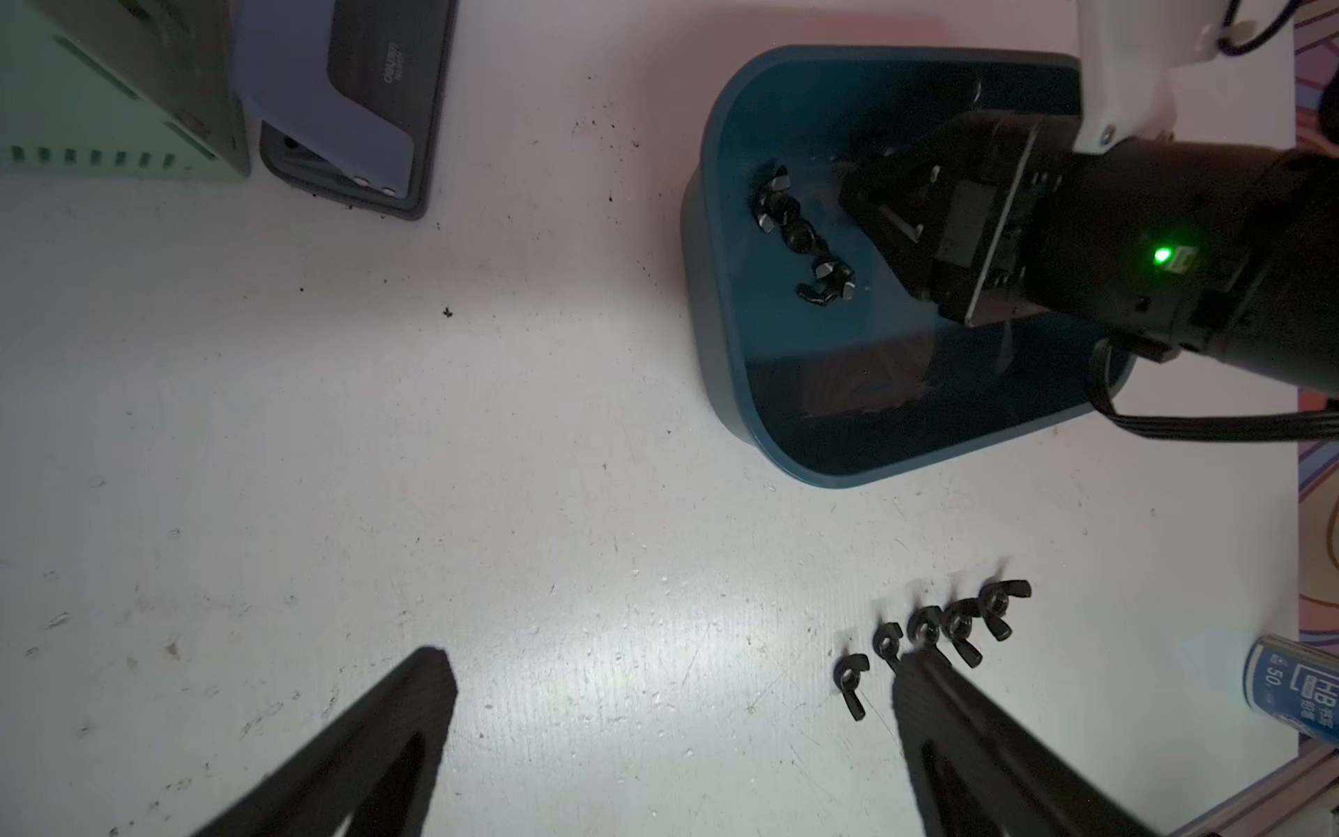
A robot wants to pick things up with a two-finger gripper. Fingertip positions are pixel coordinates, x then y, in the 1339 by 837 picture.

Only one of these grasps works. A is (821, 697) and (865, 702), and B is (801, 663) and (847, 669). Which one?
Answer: A

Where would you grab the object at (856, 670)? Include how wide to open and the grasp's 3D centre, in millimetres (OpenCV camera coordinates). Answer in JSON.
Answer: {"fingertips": [[845, 719], [851, 643]], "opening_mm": 41, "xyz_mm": [103, 146, 270]}

